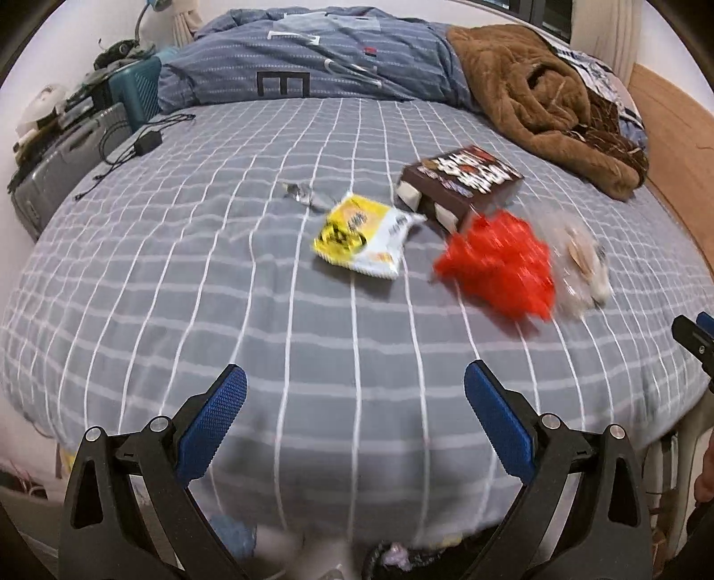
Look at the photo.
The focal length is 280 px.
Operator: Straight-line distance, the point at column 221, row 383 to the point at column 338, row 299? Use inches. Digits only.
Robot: 5.2
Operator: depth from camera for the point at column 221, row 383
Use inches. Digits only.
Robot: 3.7
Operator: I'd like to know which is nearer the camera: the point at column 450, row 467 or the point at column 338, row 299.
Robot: point at column 450, row 467
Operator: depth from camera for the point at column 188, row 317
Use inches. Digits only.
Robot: 7.8
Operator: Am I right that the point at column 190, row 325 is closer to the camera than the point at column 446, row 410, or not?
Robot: no
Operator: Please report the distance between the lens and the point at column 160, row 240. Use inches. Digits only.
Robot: 9.9
